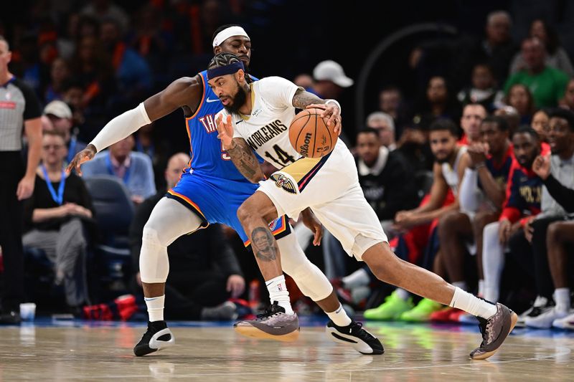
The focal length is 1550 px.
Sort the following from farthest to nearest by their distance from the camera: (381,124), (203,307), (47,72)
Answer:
(47,72), (381,124), (203,307)

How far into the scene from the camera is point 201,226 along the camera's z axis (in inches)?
363

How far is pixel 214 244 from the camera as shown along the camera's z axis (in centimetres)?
1525

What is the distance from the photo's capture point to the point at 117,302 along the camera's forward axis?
589 inches

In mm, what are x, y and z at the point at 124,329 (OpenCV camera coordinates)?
(-1316, 1121, 12539)

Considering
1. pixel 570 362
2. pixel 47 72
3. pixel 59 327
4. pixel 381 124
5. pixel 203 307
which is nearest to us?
pixel 570 362

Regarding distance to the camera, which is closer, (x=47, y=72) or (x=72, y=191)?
(x=72, y=191)

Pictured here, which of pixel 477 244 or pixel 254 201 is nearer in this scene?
pixel 254 201

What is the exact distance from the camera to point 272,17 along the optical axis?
23.0m

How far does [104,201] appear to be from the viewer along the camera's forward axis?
16.4 meters

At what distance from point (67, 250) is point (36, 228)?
63cm

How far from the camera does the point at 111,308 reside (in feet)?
49.1

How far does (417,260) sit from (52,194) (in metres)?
3.68

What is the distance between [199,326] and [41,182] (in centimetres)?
297

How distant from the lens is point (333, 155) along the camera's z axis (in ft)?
28.6

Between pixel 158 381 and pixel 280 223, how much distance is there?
2697mm

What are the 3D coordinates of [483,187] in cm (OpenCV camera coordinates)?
(177, -3, 1388)

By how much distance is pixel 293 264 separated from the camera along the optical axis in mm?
9052

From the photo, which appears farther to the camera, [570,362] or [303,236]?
[303,236]

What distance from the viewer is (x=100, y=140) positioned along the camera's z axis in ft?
29.6

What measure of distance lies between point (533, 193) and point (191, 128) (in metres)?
4.50

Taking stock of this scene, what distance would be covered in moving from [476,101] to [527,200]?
3598mm

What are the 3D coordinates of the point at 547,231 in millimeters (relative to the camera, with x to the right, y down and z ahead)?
(2098, 323, 12461)
